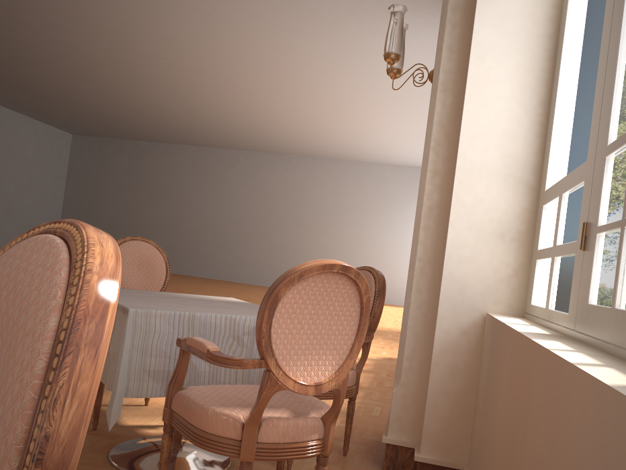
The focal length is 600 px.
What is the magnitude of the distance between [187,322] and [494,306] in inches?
50.2

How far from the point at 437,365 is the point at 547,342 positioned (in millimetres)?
1173

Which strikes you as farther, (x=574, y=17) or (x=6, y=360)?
(x=574, y=17)

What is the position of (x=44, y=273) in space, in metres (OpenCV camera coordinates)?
(-0.31, 0.05, 0.69)

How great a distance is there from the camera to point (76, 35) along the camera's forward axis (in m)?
9.52

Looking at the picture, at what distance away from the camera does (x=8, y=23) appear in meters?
9.32

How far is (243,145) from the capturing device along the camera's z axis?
56.8ft

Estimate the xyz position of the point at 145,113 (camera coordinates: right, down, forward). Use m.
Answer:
(-4.14, -2.99, 14.72)

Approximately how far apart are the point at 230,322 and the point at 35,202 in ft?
57.8

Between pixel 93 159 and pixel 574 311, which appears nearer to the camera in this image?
pixel 574 311

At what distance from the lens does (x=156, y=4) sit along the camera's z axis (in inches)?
309

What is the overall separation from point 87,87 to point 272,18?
659cm

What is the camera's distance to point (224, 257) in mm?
18023

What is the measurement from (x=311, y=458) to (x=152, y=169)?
55.6ft

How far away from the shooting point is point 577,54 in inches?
84.2

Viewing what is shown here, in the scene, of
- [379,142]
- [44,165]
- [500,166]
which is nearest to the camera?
[500,166]

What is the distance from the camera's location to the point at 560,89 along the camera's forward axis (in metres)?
2.39

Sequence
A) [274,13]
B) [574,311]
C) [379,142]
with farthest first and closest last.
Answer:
[379,142]
[274,13]
[574,311]

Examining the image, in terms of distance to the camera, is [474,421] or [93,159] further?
[93,159]

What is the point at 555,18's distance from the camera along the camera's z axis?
255 centimetres

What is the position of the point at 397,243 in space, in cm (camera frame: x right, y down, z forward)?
(243, 25, 1709)

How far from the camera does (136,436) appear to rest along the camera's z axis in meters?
2.76

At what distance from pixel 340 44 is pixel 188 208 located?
35.9 ft
